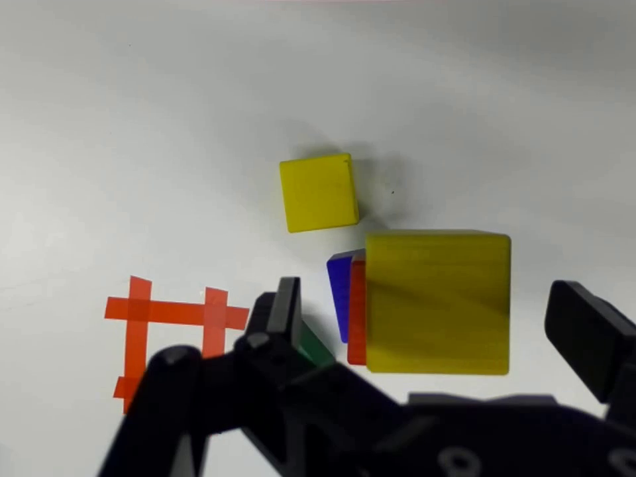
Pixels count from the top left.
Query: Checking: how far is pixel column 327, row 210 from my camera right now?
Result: 0.308 meters
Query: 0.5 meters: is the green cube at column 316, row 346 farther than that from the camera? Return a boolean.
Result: false
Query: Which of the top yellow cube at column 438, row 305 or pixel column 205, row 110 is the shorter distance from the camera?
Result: the top yellow cube at column 438, row 305
